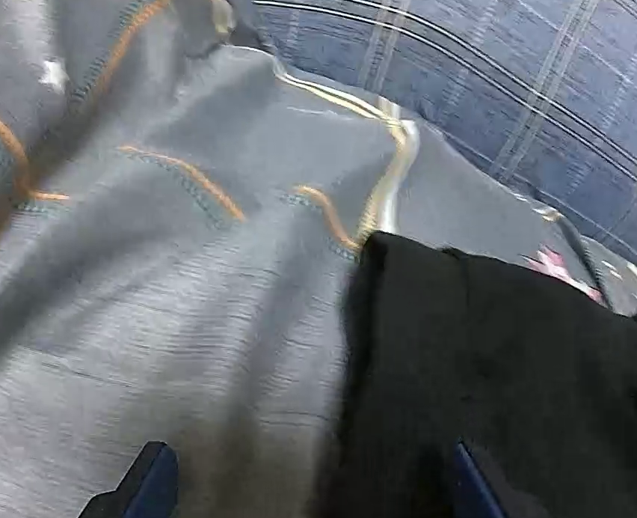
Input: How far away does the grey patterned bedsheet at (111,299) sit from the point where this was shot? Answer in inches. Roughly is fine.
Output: 6 in.
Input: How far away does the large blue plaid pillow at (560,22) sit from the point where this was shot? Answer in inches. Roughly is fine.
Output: 14 in.
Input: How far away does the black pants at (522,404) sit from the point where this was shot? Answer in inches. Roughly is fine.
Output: 6 in.
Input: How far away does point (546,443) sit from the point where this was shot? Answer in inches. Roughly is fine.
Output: 6 in.
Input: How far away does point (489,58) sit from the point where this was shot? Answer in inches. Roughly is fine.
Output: 15 in.
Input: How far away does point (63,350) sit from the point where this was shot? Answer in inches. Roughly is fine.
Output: 5 in.
